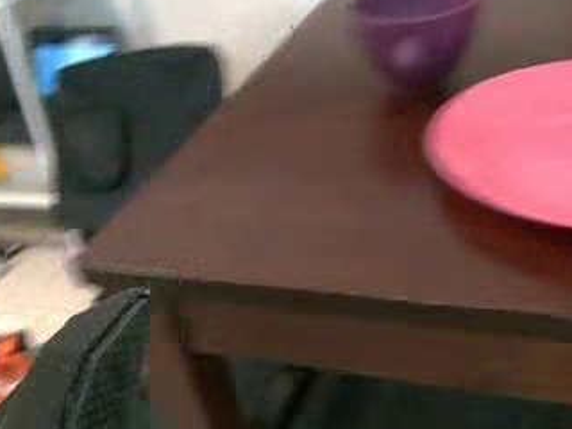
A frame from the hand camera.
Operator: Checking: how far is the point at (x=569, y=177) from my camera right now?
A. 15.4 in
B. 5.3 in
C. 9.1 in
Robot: A
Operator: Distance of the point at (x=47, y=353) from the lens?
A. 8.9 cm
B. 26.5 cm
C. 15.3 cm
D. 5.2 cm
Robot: A
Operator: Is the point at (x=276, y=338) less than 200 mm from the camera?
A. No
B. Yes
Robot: A
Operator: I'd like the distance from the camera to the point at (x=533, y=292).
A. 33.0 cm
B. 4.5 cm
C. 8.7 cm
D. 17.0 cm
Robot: A
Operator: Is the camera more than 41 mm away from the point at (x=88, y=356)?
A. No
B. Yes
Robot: B
